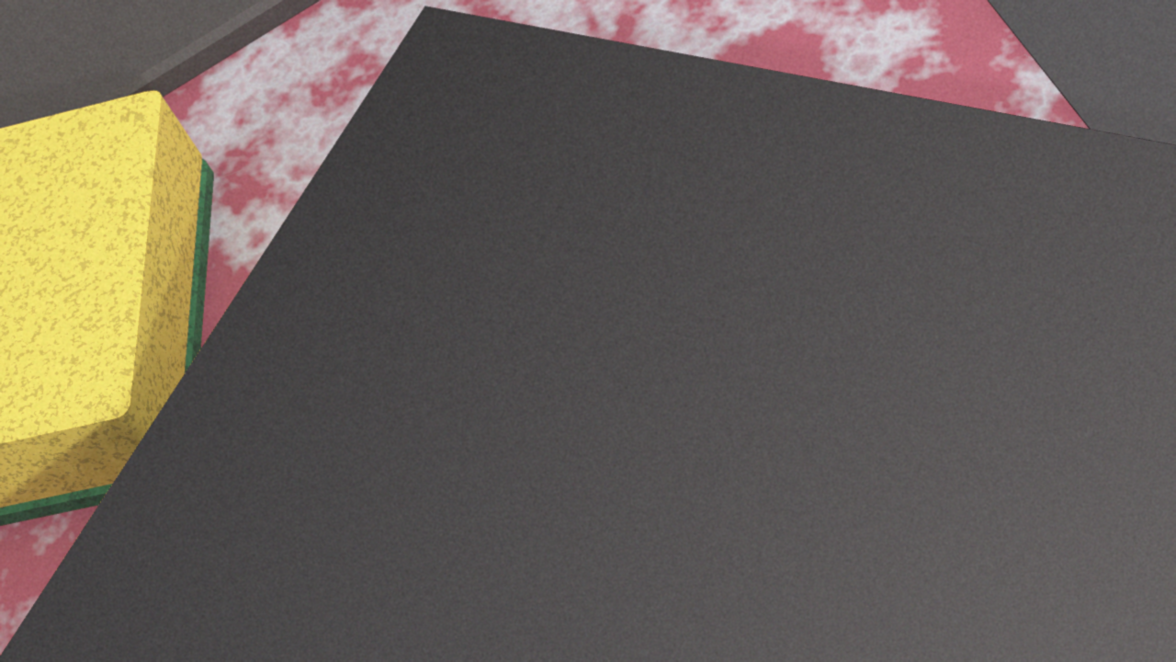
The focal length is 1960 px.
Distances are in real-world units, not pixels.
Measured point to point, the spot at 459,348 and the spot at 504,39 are 3.1 inches apart.
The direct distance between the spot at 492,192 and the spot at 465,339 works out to 1.4 inches.
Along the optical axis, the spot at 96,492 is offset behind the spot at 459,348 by 2.3 inches.
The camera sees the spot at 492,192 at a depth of 15.4 inches.
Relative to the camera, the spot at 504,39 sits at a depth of 16.3 inches.
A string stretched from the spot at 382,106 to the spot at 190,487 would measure 3.7 inches.
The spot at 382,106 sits 16.3 inches from the camera.
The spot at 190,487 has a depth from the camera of 14.5 inches.
